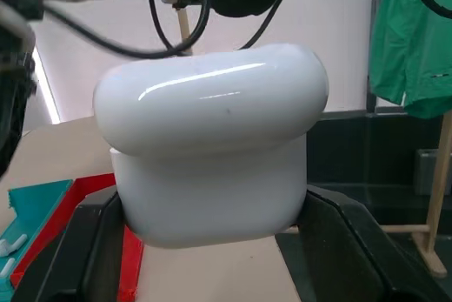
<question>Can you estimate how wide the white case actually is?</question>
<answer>Probably around 48 mm.</answer>
